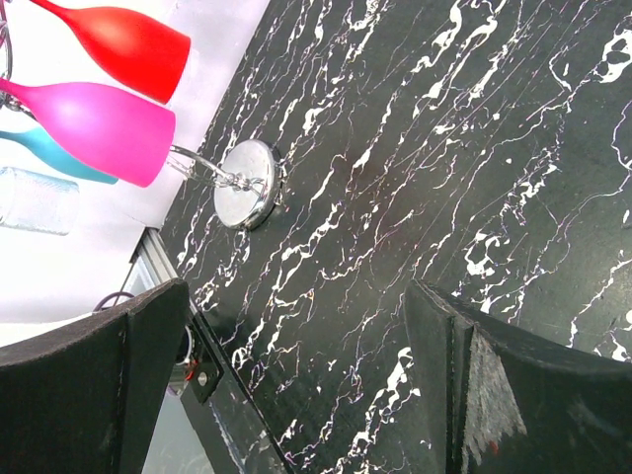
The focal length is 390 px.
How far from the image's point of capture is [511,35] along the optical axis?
1.229 feet

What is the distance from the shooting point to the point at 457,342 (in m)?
0.098

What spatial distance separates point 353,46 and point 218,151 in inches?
11.97

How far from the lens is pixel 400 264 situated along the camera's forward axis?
40.8cm

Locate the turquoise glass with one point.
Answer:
(49,158)

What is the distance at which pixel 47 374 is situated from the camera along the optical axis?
2.64 inches

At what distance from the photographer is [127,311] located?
10.1cm

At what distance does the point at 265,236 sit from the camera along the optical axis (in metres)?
0.566

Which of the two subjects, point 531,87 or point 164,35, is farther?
point 164,35

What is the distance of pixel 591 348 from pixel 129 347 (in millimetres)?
320

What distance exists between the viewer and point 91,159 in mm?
347

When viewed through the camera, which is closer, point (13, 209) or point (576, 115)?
point (576, 115)

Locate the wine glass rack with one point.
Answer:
(247,197)

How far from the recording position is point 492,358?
0.080 m

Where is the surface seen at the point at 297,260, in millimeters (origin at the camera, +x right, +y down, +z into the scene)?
(-25, 26, 512)

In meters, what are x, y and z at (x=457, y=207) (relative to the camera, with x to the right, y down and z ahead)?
(0.137, -0.032, 0.378)

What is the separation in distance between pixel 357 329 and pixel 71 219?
36.2 centimetres

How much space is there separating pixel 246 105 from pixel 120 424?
2.096 ft

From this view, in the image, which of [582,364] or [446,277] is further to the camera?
[446,277]
